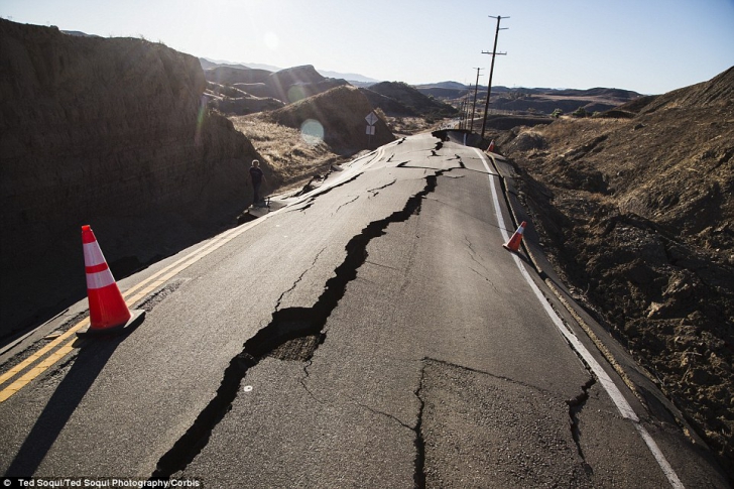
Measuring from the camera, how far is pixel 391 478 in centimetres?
245

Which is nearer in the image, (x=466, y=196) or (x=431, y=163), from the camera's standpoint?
(x=466, y=196)

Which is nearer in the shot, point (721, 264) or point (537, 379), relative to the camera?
point (537, 379)

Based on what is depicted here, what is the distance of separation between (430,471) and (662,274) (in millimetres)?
7180

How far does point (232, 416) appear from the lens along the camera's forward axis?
2.82 meters

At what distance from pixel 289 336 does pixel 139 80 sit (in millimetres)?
11417

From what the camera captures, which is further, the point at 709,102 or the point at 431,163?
the point at 709,102

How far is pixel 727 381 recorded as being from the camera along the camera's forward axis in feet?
15.6

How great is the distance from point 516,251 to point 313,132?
1005 inches

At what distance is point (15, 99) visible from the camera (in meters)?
8.29

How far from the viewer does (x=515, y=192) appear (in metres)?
12.2

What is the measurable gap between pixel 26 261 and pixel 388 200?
7954 mm

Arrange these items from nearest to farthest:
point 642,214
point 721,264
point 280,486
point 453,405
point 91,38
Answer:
point 280,486, point 453,405, point 721,264, point 91,38, point 642,214

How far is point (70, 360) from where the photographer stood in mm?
3395

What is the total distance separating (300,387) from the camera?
3.14 m

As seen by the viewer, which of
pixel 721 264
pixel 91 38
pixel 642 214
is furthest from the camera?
pixel 642 214

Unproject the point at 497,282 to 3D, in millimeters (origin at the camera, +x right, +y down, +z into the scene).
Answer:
(1992, 585, 5902)

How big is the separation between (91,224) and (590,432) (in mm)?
11064

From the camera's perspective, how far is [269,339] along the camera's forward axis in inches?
150

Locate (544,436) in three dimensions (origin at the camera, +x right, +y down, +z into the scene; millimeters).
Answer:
(1366, 1470, 2969)

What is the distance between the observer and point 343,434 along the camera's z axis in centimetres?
273

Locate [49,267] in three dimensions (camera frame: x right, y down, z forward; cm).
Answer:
(-692, 51, 844)

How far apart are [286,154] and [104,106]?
12666 mm
